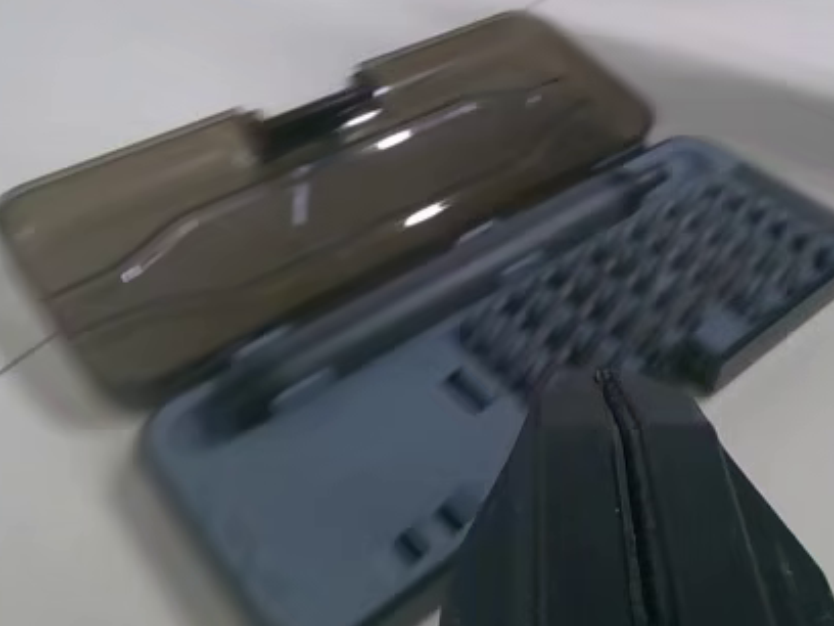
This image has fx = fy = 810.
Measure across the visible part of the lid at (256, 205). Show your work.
True span ≈ 21.4 cm
Edges: (49, 311), (572, 45)
Span in pixels = sqrt((572 - 49)^2 + (311 - 45)^2) = 587 px
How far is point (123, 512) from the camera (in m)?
0.206
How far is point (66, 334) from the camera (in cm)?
22.8
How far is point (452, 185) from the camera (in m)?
0.270
